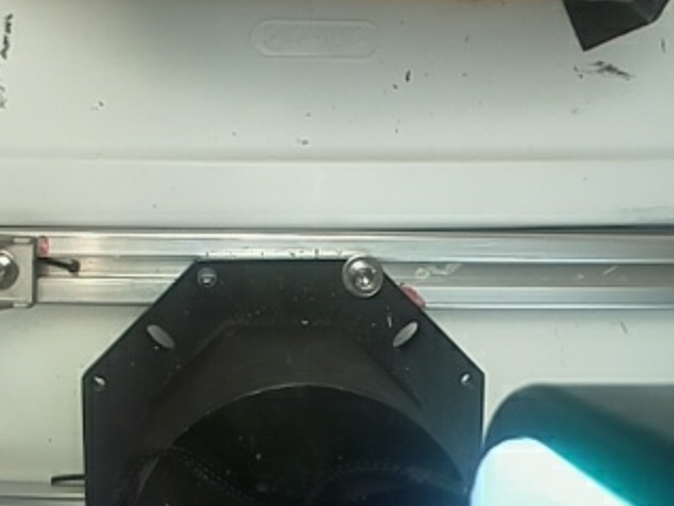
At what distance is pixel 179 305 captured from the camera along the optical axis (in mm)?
257

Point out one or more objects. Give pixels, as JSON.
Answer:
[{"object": "white lid", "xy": [294, 113]}, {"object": "aluminium rail", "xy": [120, 268]}]

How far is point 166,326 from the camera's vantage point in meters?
0.253

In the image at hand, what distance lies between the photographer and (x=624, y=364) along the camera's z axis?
1.048 ft

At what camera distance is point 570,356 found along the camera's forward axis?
1.031 feet
